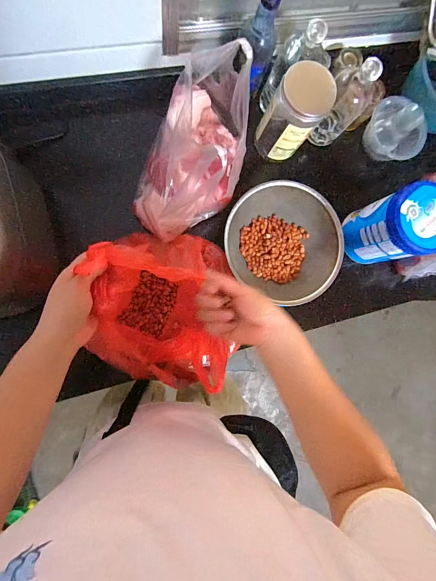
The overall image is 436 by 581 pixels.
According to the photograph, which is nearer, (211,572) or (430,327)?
(211,572)

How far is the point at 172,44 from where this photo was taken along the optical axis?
1.705 feet

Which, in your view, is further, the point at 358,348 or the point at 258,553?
the point at 358,348

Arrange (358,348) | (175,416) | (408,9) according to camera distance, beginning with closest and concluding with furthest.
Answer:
(175,416)
(408,9)
(358,348)

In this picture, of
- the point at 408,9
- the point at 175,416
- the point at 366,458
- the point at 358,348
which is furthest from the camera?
the point at 358,348

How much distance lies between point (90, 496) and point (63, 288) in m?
0.218

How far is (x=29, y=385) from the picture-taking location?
1.076ft

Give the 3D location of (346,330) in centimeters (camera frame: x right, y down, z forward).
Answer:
(66.1, 20.6, 152.1)

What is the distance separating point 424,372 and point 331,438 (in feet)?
5.190

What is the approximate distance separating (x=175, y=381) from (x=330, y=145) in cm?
63.7

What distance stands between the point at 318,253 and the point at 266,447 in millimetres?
391

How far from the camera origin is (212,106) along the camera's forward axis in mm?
592

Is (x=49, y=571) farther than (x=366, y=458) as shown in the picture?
No

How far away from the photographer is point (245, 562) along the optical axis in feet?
0.680

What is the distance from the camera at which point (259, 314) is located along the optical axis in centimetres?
37.3

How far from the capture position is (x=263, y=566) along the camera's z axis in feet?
0.676

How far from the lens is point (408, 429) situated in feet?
5.233

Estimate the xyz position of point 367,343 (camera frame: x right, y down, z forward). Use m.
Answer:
(0.770, 0.272, 1.523)

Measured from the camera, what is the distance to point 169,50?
1.722 ft

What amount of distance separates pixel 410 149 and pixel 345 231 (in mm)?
242

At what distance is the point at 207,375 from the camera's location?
0.461 metres

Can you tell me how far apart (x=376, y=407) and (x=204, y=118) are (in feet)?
5.264

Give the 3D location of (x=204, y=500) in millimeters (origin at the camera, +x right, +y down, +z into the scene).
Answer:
(-12, 185, 261)
